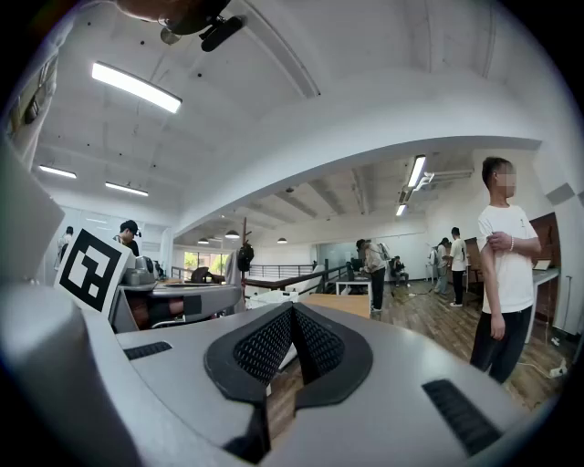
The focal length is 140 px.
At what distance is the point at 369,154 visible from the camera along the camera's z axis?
1.05m

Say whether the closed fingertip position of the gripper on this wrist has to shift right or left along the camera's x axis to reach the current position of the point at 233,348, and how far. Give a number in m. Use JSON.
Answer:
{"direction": "left", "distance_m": 0.022}

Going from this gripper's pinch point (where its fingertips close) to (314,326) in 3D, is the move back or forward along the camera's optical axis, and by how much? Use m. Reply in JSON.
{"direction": "back", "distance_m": 0.028}

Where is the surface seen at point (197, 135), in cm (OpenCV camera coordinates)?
(-183.8, -188.5, 193.8)

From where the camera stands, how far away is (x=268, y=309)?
9.5cm

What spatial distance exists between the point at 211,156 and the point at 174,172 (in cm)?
132.2

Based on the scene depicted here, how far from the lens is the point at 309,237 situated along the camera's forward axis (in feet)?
20.61

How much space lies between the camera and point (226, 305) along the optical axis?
137 mm

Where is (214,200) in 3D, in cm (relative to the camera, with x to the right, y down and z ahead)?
(-145.8, -62.8, 227.0)

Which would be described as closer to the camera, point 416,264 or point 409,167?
point 409,167

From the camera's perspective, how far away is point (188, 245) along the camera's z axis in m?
5.09

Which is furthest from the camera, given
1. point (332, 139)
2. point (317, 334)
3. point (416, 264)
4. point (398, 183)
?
point (416, 264)

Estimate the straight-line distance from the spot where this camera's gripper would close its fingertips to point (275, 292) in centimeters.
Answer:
118.0

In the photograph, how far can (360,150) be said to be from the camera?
1.05 meters

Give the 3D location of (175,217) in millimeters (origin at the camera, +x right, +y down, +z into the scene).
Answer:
(-3732, -529, 3496)

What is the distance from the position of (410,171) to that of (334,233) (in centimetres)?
385.4

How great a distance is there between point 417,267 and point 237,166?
23.274 feet

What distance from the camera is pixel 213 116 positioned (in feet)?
5.41

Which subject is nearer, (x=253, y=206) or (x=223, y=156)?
(x=223, y=156)

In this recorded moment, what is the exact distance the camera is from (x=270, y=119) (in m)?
1.82

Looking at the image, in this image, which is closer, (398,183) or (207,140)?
(207,140)

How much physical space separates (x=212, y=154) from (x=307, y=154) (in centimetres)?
241.1

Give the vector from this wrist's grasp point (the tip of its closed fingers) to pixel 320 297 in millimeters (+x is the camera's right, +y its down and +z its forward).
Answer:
(348, 763, 1536)

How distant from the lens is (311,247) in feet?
19.39

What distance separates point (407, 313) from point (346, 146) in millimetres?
3335

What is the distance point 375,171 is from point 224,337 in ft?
13.91

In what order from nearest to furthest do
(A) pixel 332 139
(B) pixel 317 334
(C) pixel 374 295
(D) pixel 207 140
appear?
(B) pixel 317 334, (A) pixel 332 139, (D) pixel 207 140, (C) pixel 374 295
